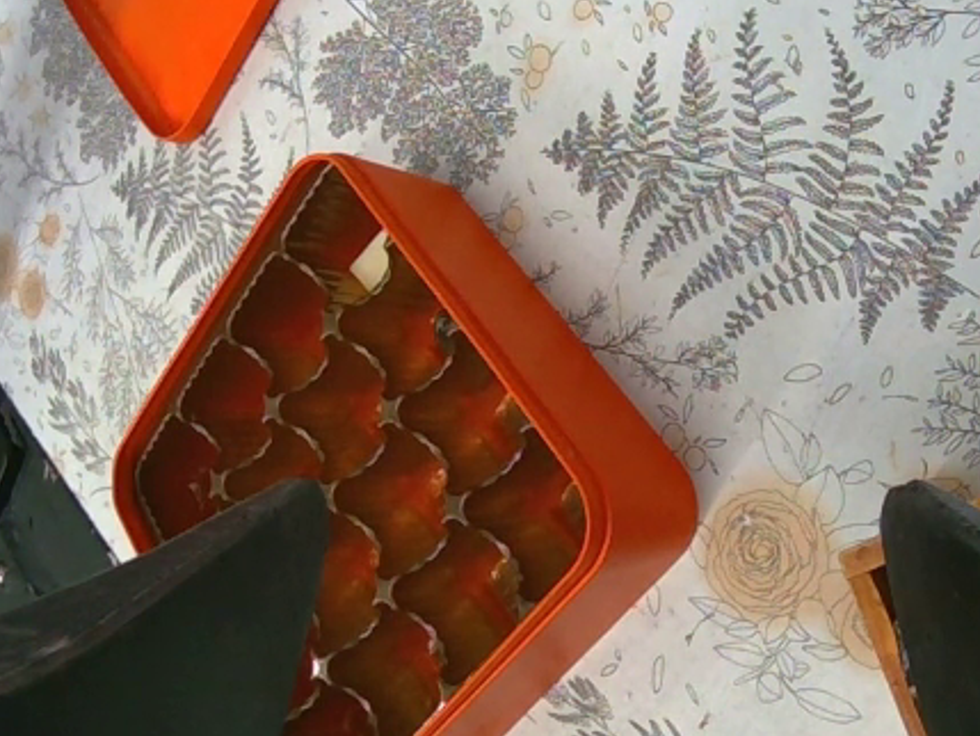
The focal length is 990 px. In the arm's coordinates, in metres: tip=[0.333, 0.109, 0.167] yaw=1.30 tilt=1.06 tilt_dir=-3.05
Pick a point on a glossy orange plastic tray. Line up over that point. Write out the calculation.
Glossy orange plastic tray: at (387, 376)
Where the gripper would land: (916, 479)
Error right in the image ~ -0.172 m
Error up in the image ~ 0.036 m
Image right, in the arm's axes = (cos(yaw), sin(yaw)) = (cos(1.30), sin(1.30)) = (0.267, 0.964)
Image up, in the arm's axes = (-sin(yaw), cos(yaw)) = (-0.964, 0.267)
Move = error right * image right + error up * image up = -0.172 * (0.267, 0.964) + 0.036 * (-0.964, 0.267) = (-0.081, -0.156) m
New position = tip + move = (0.333, 0.109) + (-0.081, -0.156) = (0.252, -0.047) m
Distance to move = sqrt((-0.081)**2 + (-0.156)**2) = 0.176 m
Lined up before the move (within 0.02 m)? 0.176 >= 0.02, so no
